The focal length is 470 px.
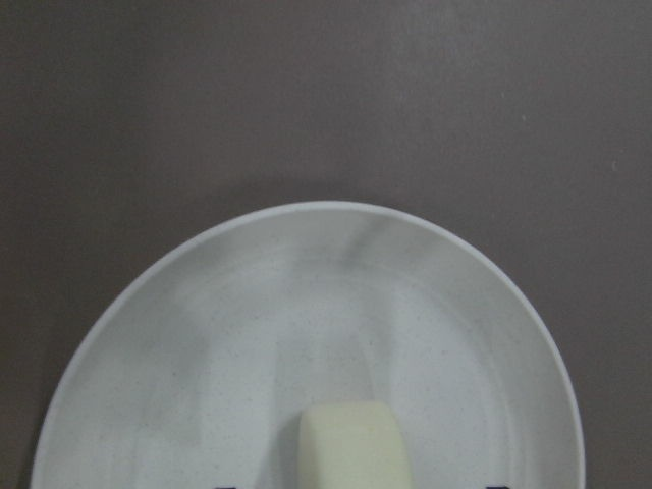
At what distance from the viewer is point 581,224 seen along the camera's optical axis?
0.752 feet

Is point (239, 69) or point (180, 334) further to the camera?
point (239, 69)

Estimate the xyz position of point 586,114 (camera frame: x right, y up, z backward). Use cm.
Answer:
(13.0, 6.6, -23.6)

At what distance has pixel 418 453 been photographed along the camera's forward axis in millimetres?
197

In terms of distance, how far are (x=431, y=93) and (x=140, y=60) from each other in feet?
0.422

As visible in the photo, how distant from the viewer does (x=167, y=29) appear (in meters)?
0.200

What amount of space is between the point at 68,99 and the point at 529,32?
214 millimetres

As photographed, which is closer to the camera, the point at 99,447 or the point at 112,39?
the point at 99,447

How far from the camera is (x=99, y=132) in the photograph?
19.1 centimetres

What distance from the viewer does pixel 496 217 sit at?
0.724ft

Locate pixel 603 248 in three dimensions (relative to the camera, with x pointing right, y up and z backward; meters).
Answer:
(0.135, 0.000, -0.230)

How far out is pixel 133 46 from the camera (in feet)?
0.646

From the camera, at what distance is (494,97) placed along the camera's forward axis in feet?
0.745

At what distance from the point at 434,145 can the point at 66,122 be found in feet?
0.513

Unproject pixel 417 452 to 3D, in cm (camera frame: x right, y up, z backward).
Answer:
(3.8, -8.6, -19.7)

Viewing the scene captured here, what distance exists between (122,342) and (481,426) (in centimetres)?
14.8

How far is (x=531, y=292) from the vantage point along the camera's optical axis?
0.721ft

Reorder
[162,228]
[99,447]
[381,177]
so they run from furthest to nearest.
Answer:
[381,177] > [162,228] > [99,447]

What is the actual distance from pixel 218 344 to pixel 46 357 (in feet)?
0.209

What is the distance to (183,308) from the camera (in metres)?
0.176

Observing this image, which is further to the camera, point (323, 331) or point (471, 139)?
point (471, 139)

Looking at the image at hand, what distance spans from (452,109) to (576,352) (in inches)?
5.03

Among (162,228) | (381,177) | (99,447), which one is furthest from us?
(381,177)
